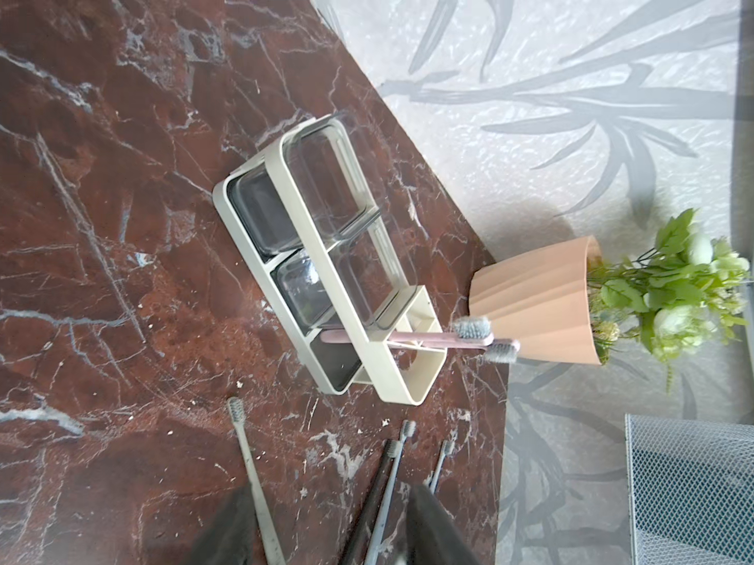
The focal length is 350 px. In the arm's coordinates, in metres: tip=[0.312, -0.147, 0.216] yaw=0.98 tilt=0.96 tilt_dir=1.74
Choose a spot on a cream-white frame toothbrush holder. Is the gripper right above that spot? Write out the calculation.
Cream-white frame toothbrush holder: at (401, 386)
Spot straight below the gripper: (115, 415)
Gap right in the picture ≈ 0.179 m
Gap up in the picture ≈ 0.013 m
Picture right, in the arm's axes = (cos(yaw), sin(yaw)) = (cos(0.98), sin(0.98)) = (0.557, 0.830)
Picture up, in the arm's axes = (-sin(yaw), cos(yaw)) = (-0.830, 0.557)
Move = gap right × picture right + gap up × picture up = 0.179 × (0.557, 0.830) + 0.013 × (-0.830, 0.557) = (0.089, 0.156) m
Goal = tip + move = (0.312, -0.147) + (0.089, 0.156) = (0.401, 0.009) m
Distance to move = √(0.089² + 0.156²) = 0.180 m
Lined up (within 0.02 m)? 0.180 ≥ 0.02, so no
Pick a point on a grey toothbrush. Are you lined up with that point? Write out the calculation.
Grey toothbrush: at (408, 427)
Spot straight below the gripper: (115, 415)
Gap right in the picture ≈ 0.342 m
Gap up in the picture ≈ -0.052 m
Picture right, in the arm's axes = (cos(yaw), sin(yaw)) = (cos(0.98), sin(0.98)) = (0.557, 0.830)
Picture up, in the arm's axes = (-sin(yaw), cos(yaw)) = (-0.830, 0.557)
Move = gap right × picture right + gap up × picture up = 0.342 × (0.557, 0.830) + (-0.052) × (-0.830, 0.557) = (0.234, 0.255) m
Goal = tip + move = (0.312, -0.147) + (0.234, 0.255) = (0.546, 0.108) m
Distance to move = √(0.234² + 0.255²) = 0.346 m
Lined up (within 0.02 m)? 0.346 ≥ 0.02, so no
